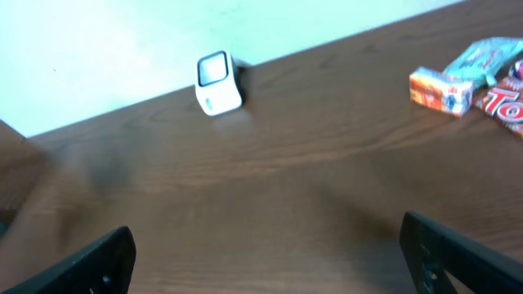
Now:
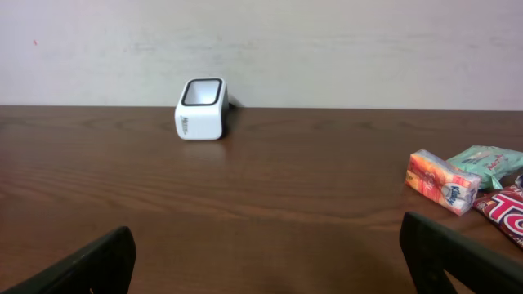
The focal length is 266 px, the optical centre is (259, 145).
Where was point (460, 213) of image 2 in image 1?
[460, 115]
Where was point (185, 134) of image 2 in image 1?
[211, 111]
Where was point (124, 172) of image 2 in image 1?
[177, 158]
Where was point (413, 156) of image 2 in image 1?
[411, 76]
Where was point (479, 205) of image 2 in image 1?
[477, 102]
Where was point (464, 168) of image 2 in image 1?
[461, 74]
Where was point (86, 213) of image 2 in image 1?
[165, 198]
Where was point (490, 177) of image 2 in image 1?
[485, 75]
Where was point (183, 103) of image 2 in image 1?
[200, 84]
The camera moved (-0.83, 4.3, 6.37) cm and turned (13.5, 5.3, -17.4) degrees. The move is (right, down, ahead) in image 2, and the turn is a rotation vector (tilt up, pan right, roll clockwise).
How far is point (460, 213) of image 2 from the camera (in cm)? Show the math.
Same point in image 1: (460, 115)
Lens distortion: small
With the camera's turn undone = (460, 115) rotated by (-13.5, -5.3, 17.4) degrees = (419, 233)
Disparity in x = 419 − 460 = -41 px
Pixels from centre = 419 − 259 = 160 px
Depth = (focal length × move right − pixels from centre × move ahead) / disparity = (266 × (-0.83) − 160 × 6.37) / (-41) = (-220.78 − 1019.2) / (-41) = -1239.98 / (-41) = 30.2 cm
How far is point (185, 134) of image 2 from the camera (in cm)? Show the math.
Same point in image 1: (211, 111)
Lens distortion: small
With the camera's turn undone = (211, 111) rotated by (-13.5, -5.3, 17.4) degrees = (189, 156)
Disparity in y = 156 − 134 = 22 px
Pixels from centre = 156 − 145 = 11 px
Depth = (focal length × move down − pixels from centre × move ahead) / disparity = (266 × 4.3 − 11 × 6.37) / 22 = (1143.8 − 70.07) / 22 = 1073.73 / 22 = 48.8 cm
